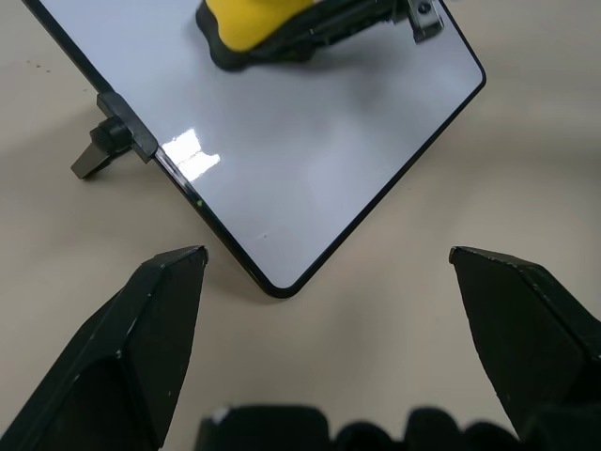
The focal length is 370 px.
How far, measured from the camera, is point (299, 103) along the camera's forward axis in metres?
0.206

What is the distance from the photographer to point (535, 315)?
0.228 ft

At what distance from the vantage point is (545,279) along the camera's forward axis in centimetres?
7.3

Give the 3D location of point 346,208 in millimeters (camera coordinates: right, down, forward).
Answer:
(27, -11, 212)

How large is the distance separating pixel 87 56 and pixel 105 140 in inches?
1.52

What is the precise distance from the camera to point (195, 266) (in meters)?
0.095

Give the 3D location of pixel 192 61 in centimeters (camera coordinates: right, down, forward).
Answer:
(-5.3, -8.1, 17.9)

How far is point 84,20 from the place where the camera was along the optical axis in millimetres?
158

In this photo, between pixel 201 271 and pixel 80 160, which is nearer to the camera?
pixel 201 271

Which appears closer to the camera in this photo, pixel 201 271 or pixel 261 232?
pixel 201 271

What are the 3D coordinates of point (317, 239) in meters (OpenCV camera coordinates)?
(0.010, 0.006, 0.200)

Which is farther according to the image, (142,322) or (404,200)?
(404,200)

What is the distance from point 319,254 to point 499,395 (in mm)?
125

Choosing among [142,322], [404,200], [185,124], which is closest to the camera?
[142,322]

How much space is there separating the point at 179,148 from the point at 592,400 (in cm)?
16.5

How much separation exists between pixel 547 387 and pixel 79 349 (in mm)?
81

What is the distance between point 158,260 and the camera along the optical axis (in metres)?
0.081

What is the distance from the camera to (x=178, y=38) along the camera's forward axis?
6.99 inches

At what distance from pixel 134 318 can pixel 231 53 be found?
0.156 m

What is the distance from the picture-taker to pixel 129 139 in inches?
6.21

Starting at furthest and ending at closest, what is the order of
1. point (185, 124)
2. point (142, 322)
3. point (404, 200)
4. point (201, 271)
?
point (404, 200)
point (185, 124)
point (201, 271)
point (142, 322)

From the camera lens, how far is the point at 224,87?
185mm

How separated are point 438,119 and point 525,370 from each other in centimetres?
22.7
